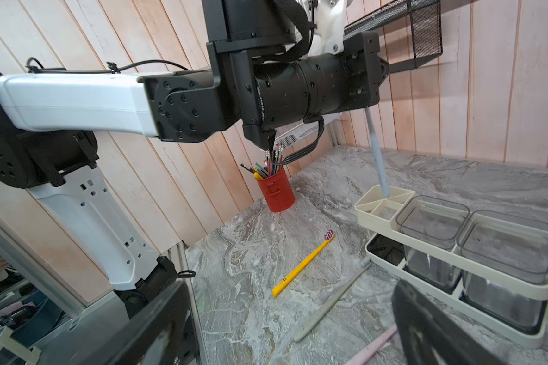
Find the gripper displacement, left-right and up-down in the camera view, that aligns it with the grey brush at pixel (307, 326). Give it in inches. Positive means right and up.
[0.9, -10.8]

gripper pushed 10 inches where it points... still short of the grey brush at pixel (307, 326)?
No

